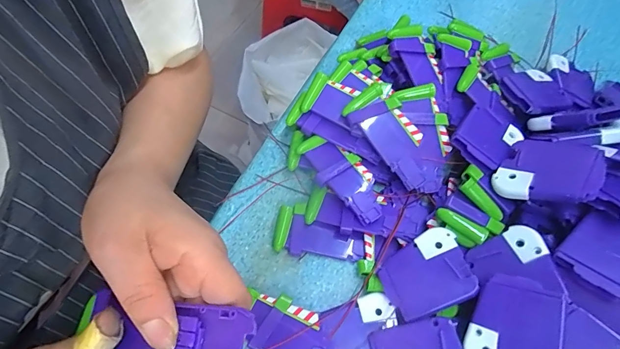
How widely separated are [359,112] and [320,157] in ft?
0.163

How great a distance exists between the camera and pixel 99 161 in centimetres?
24.0

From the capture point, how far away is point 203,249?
18.8cm

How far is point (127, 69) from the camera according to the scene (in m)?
0.255

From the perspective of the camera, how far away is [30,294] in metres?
0.230

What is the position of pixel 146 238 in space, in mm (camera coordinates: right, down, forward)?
(-86, 34, 188)

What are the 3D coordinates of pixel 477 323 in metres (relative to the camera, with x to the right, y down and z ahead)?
(0.109, 0.097, 0.232)

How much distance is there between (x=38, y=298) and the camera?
236 millimetres

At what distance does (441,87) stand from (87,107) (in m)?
0.282

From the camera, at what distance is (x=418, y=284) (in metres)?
0.255

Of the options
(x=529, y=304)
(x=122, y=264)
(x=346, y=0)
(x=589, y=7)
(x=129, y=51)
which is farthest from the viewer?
(x=346, y=0)

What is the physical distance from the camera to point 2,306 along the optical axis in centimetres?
21.5

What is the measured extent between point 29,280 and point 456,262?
28.3 centimetres

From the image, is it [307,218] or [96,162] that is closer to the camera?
[96,162]

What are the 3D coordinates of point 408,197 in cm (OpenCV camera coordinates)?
(8.3, 1.9, 30.3)

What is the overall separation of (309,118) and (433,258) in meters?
0.151

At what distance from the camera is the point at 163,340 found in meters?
0.183

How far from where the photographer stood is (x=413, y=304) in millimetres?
252

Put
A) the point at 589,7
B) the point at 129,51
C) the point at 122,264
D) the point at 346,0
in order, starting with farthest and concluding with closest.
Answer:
1. the point at 346,0
2. the point at 589,7
3. the point at 129,51
4. the point at 122,264

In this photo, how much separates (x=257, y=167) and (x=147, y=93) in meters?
0.110

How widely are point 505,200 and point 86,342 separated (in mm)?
282

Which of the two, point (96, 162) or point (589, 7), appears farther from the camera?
point (589, 7)

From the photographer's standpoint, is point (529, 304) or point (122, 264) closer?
point (122, 264)
